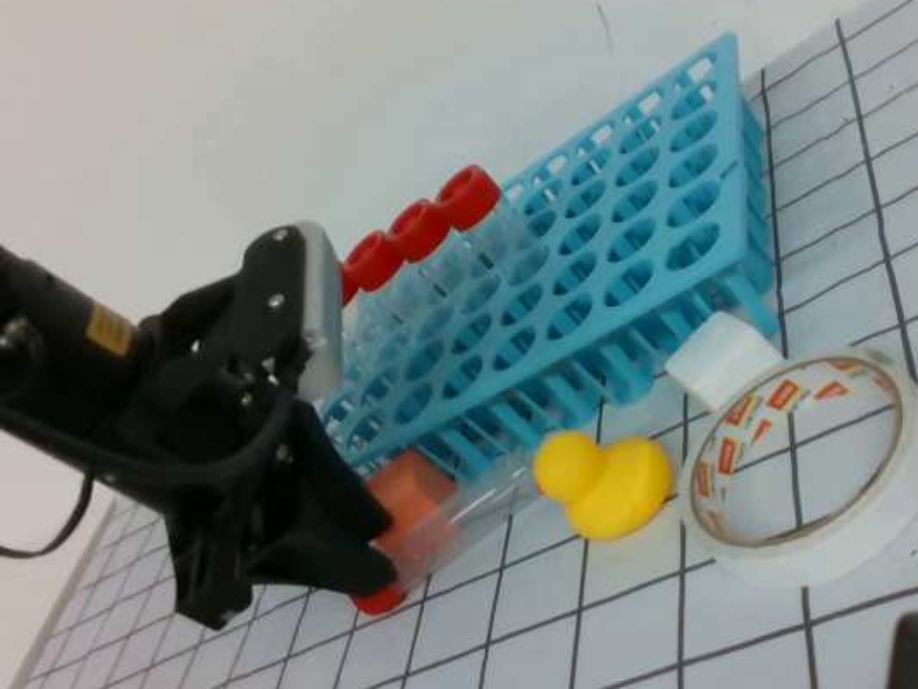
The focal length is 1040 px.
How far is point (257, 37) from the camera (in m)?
0.59
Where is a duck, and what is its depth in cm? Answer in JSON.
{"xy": [610, 486], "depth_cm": 36.8}
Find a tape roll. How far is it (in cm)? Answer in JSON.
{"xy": [813, 555], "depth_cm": 30.8}
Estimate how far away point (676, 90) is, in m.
0.49
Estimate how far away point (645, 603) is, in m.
0.35
